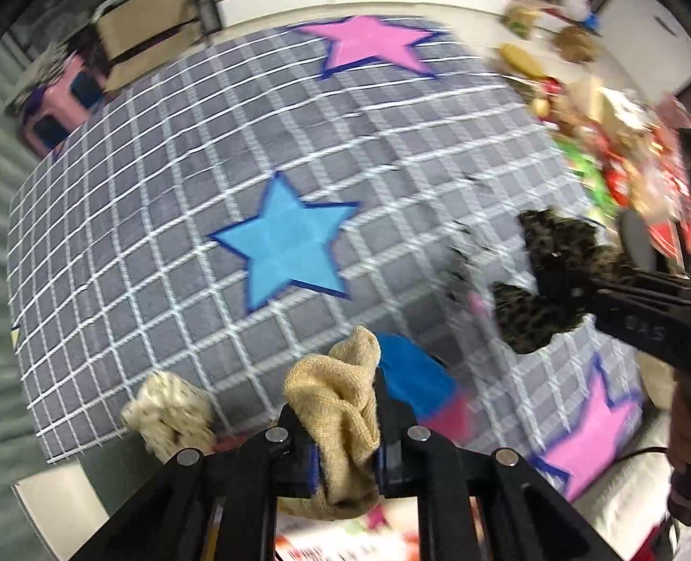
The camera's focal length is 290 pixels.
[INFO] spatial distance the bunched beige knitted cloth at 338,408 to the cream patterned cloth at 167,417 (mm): 177
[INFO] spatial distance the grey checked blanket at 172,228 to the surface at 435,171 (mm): 261
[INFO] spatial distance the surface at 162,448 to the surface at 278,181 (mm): 248
